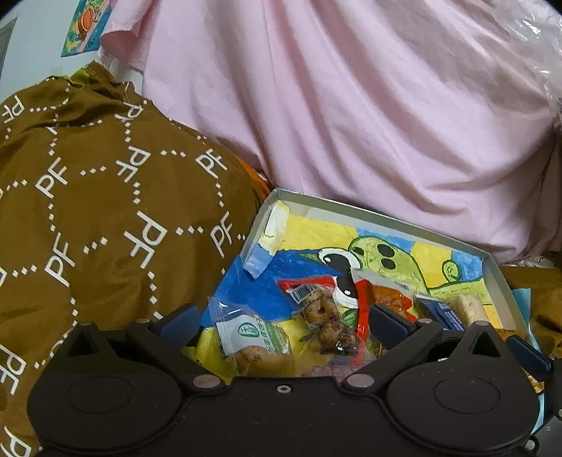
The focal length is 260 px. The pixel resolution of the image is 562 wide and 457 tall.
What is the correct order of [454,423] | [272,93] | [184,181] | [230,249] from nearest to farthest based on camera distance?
[454,423] → [184,181] → [230,249] → [272,93]

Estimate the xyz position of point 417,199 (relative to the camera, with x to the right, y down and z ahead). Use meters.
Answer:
(0.188, -0.060, 0.334)

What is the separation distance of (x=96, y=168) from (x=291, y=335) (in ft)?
0.712

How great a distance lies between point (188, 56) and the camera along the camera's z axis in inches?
11.26

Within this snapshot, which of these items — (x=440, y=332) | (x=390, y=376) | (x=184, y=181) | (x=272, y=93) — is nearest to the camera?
(x=390, y=376)

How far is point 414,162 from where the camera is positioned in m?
0.327

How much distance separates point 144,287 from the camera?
0.511 feet

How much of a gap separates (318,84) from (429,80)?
0.578 ft

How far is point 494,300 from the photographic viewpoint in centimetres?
28.1

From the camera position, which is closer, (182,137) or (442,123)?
(182,137)

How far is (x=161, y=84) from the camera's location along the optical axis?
293 mm

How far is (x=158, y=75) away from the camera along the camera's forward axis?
285 mm

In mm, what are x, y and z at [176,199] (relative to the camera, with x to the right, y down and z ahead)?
(-81, -32, 184)

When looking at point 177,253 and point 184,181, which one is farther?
point 184,181

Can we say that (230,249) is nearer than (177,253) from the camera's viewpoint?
No

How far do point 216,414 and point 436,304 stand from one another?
276 mm

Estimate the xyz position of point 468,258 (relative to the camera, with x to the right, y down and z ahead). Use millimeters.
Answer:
(281, 24, 332)

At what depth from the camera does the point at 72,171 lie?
0.519 feet

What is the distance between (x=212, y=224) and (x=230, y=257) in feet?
0.119

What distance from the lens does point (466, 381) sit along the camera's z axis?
0.165ft

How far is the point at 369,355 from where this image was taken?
0.180m

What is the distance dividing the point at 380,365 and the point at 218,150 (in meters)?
0.238

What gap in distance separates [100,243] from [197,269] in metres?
0.073
